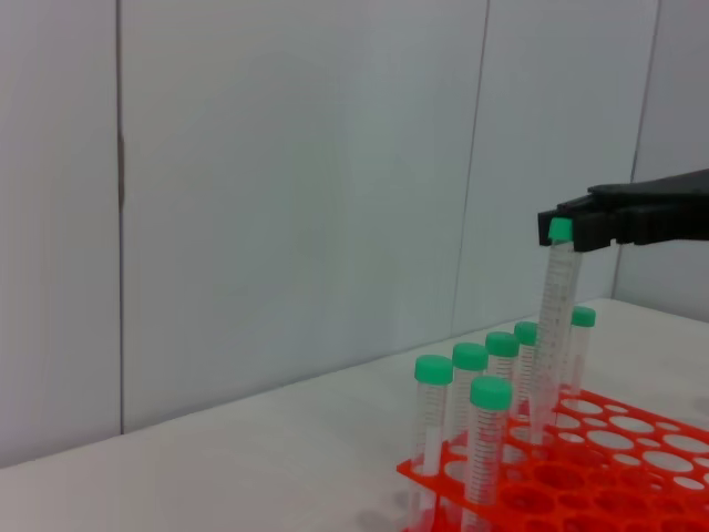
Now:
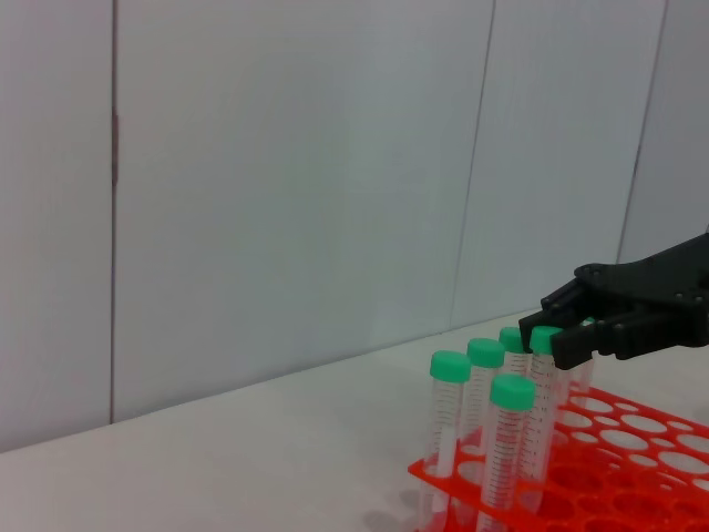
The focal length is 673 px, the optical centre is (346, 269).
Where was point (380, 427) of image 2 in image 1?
[378, 431]
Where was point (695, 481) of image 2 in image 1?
[675, 478]
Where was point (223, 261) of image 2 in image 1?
[225, 273]
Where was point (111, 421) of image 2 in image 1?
[120, 431]
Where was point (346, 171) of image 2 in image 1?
[343, 184]
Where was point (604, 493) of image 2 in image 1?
[585, 490]
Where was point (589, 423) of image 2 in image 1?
[577, 424]
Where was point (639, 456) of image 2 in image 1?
[623, 455]
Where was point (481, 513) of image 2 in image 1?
[465, 510]
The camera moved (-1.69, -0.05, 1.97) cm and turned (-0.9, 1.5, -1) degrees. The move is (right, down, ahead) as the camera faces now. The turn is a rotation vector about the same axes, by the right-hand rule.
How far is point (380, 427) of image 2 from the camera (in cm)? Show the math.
Same point in image 1: (378, 431)
Lens distortion: small
With the camera's turn undone = (378, 431) rotated by (0.9, -1.5, 1) degrees = (358, 420)
Disparity in x = 358 − 380 = -22 px
Pixels from centre = 358 − 346 = 12 px
Depth = (focal length × move right − pixels from centre × move ahead) / disparity = (673 × (-1.69) − 12 × 1.97) / (-22) = (-1137.37 − 23.64) / (-22) = -1161.01 / (-22) = 52.8 cm
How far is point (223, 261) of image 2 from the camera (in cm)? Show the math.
Same point in image 1: (225, 273)
Lens distortion: small
With the camera's turn undone = (225, 273) rotated by (0.9, -1.5, 1) degrees = (207, 260)
Disparity in x = 207 − 223 = -16 px
Pixels from centre = 207 − 346 = -139 px
Depth = (focal length × move right − pixels from centre × move ahead) / disparity = (673 × (-1.69) − (-139) × 1.97) / (-16) = (-1137.37 − (-273.83)) / (-16) = -863.54 / (-16) = 54.0 cm
